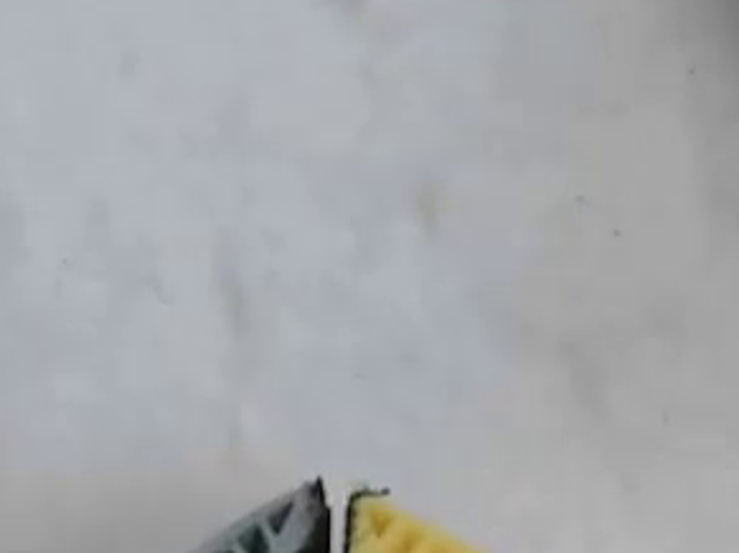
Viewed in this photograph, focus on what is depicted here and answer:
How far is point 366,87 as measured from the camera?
206 mm

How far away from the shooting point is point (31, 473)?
18.9cm

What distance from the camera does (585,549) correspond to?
164mm

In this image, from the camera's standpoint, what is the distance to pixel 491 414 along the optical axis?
176mm

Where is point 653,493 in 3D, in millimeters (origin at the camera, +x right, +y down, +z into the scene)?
(41, 32, 165)

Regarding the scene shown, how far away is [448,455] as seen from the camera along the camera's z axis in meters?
0.174

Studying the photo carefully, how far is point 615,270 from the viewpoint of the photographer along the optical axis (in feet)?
0.594

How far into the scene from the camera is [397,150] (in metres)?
0.199

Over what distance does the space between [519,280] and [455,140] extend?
0.029 metres

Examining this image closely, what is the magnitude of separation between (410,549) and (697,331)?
0.232 feet

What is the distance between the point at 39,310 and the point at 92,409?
0.022 metres

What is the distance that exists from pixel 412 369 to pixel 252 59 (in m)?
0.070

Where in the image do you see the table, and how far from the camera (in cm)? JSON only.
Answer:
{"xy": [95, 82], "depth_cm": 22.0}

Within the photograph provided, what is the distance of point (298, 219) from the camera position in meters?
0.198

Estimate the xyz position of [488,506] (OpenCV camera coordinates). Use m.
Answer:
(0.018, 0.034, 0.170)
